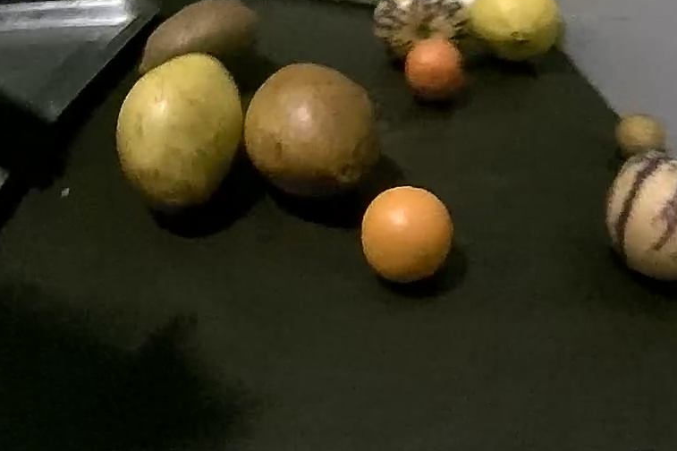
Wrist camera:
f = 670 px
- Would cropping away the right half of the photo leave the striped melon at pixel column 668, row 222 in it?
= no
- If the striped melon were nudged slightly to the right from the camera's view, would the striped melon and the small orange at pixel column 405, row 222 end up further apart or closer together?
= further apart
- Relative to the kiwi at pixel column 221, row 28, is the camera's pointing error a leftward one?
= no
- If the photo were cut vertically halfway between the small orange at pixel column 405, row 222 and the kiwi, would the small orange at pixel column 405, row 222 be on the right or left piece?
= right
